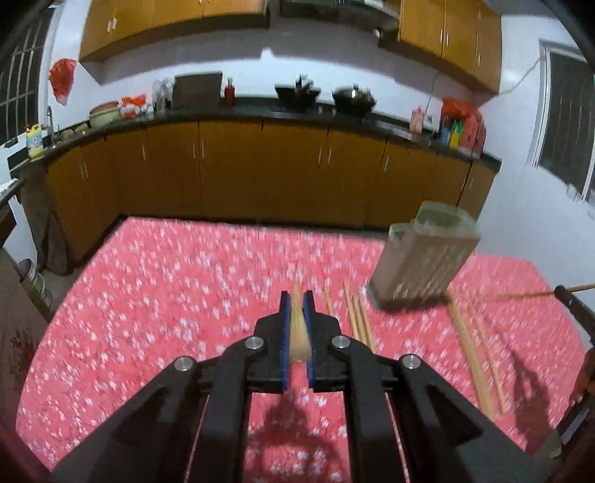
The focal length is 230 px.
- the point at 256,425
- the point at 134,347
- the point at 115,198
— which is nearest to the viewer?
the point at 256,425

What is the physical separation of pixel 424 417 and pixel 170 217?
1.737 metres

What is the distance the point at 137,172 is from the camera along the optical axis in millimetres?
1242

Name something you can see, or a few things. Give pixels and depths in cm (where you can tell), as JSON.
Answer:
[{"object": "bench", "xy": [156, 297], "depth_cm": 27.0}, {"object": "loose chopsticks", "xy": [359, 320], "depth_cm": 28.8}, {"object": "holder", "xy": [424, 260], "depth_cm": 25.1}, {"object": "chopstick", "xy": [298, 334]}]

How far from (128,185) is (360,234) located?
5.743 ft

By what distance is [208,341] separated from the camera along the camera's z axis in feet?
0.777

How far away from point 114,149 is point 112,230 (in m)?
0.615

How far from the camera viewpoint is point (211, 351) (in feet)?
0.742

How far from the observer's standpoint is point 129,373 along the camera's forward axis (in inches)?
6.84

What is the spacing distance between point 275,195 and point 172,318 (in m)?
1.264

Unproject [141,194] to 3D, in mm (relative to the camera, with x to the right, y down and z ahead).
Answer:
(-1114, -347, 1342)

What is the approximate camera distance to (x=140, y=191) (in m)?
1.331

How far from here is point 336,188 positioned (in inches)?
56.64

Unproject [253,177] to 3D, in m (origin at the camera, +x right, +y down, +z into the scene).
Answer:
(-0.270, -0.401, 1.362)

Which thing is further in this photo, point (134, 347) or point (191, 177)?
point (191, 177)

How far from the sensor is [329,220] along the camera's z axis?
1586mm

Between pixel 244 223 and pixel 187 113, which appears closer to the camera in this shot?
pixel 187 113

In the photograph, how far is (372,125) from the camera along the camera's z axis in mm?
1328
